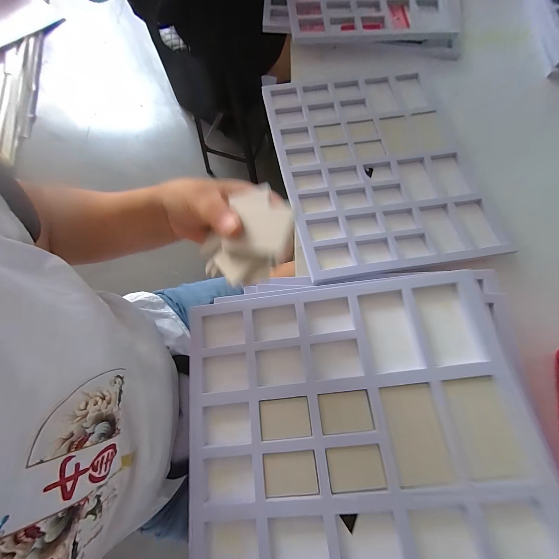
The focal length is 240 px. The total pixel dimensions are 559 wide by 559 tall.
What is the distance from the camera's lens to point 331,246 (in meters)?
0.37

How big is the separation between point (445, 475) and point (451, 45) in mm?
792

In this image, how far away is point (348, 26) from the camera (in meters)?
0.51

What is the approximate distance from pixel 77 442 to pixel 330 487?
223 millimetres

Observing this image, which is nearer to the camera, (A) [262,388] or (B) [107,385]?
(B) [107,385]

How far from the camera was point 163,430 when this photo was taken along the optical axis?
0.891 feet

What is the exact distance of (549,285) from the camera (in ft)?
1.44

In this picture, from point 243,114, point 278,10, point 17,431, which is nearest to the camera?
point 17,431

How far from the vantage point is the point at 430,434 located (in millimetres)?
242

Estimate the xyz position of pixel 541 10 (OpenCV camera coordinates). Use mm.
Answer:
(595, -611, 555)

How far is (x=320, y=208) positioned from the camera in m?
0.40

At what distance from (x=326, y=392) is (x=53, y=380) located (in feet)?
0.77

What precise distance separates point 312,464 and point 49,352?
0.25 metres

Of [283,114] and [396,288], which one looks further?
[283,114]

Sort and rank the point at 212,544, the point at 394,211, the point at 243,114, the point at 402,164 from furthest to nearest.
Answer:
1. the point at 243,114
2. the point at 402,164
3. the point at 394,211
4. the point at 212,544

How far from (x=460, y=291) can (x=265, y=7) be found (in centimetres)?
68.9

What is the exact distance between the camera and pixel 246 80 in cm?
111.1

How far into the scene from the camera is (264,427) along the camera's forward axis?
0.864 ft

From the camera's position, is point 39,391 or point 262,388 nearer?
point 39,391

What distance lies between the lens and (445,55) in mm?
535

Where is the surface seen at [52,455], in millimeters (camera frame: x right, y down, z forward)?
(-150, 116, 162)

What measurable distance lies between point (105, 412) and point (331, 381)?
0.21m

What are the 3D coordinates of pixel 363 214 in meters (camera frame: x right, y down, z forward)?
(0.138, -0.106, 0.402)
